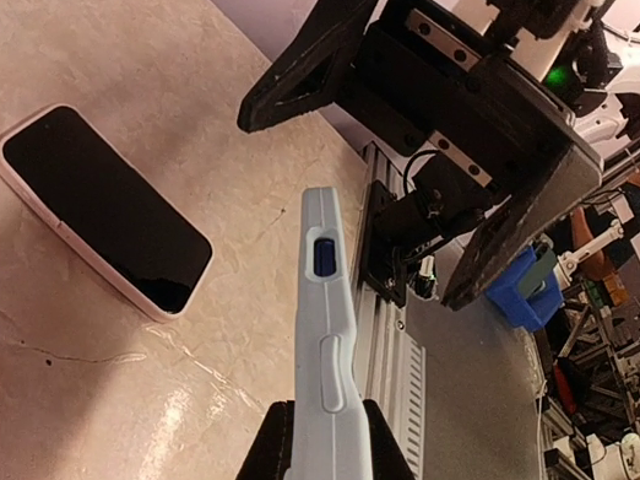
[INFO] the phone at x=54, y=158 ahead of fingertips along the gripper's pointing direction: 15.2 centimetres.
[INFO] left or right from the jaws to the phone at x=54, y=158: Left.
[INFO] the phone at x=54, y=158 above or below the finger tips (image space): Above.
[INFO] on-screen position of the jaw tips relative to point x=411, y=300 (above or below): Below.
